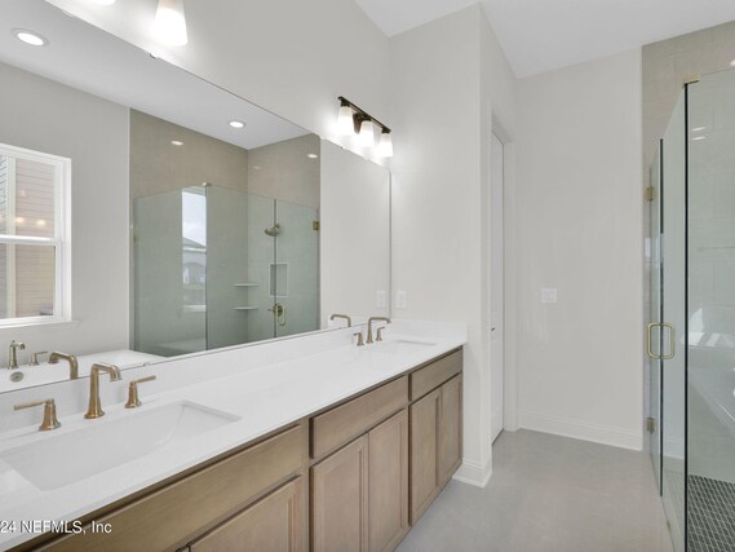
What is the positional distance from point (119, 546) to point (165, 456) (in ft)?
0.54

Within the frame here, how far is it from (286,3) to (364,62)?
0.71m

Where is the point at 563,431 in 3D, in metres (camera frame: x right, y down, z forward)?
(1.56, 1.23, 3.01)

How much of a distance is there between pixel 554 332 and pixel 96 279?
3.02 meters

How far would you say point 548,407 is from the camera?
3.09 meters

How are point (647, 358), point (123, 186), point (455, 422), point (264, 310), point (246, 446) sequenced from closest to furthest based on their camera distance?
point (246, 446)
point (123, 186)
point (264, 310)
point (455, 422)
point (647, 358)

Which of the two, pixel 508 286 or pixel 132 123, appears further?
pixel 508 286

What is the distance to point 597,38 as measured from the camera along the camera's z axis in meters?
2.66

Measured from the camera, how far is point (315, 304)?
210 centimetres

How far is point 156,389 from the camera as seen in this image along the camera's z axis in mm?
1328

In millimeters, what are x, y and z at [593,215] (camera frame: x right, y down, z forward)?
(1744, -467, 2911)

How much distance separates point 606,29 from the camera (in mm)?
2565

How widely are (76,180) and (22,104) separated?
0.70ft

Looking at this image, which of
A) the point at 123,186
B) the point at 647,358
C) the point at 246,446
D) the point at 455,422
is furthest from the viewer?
the point at 647,358

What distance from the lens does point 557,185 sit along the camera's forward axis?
9.99 feet

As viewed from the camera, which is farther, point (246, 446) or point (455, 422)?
point (455, 422)

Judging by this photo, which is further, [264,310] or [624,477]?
[624,477]

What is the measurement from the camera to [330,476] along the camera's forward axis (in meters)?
1.29

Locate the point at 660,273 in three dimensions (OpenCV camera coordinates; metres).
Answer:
(1.78, -0.02, 2.27)

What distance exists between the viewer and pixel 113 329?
125 cm

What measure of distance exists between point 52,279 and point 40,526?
0.70m

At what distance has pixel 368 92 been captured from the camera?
2504 mm

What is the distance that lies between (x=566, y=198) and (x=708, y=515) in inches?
86.1
